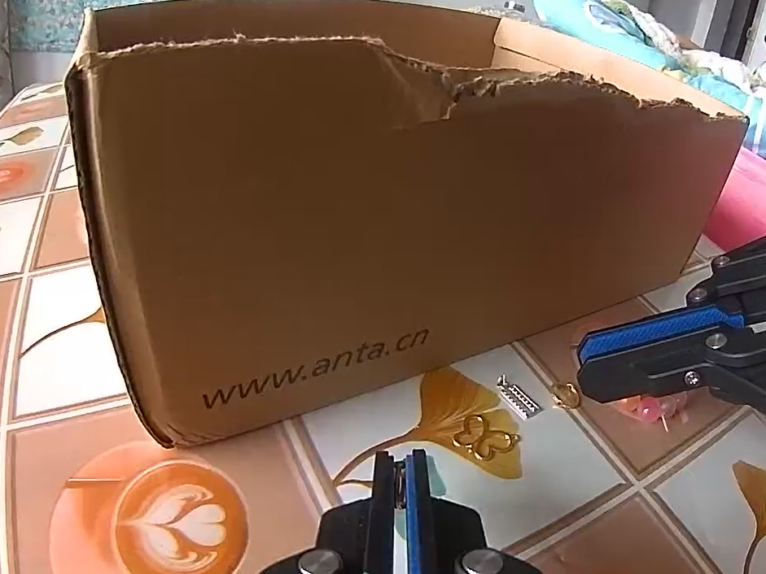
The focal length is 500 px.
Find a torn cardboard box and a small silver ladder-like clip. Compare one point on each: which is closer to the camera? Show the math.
Torn cardboard box: pixel (396, 217), depth ≈ 12.5 cm
Small silver ladder-like clip: pixel (519, 396), depth ≈ 18.4 cm
Compare the depths: 12.5 < 18.4
Closer to the camera: torn cardboard box
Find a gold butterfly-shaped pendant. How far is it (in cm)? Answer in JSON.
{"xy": [486, 437], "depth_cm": 16.7}
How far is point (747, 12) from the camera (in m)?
2.442
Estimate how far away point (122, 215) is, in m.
0.086
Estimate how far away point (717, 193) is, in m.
0.227
